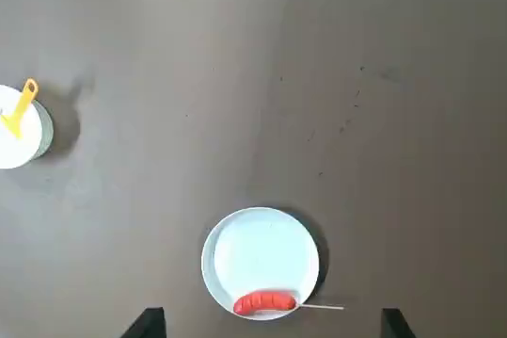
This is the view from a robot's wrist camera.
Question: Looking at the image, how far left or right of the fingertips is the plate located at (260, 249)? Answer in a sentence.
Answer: The lateral move that lines the hand up with the plate located at (260, 249) is 2.0 inches to the left.

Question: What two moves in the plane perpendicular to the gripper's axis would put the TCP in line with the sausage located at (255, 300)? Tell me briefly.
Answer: You'd move 2.2 inches to the left and 6.9 inches down.

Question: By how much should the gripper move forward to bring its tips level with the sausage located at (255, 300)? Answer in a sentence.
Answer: For the fingertips to be even with the sausage located at (255, 300), the arm must advance 15.5 inches.

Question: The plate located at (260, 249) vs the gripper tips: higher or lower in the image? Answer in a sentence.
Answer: In the image, the plate located at (260, 249) appears higher than the gripper tips.

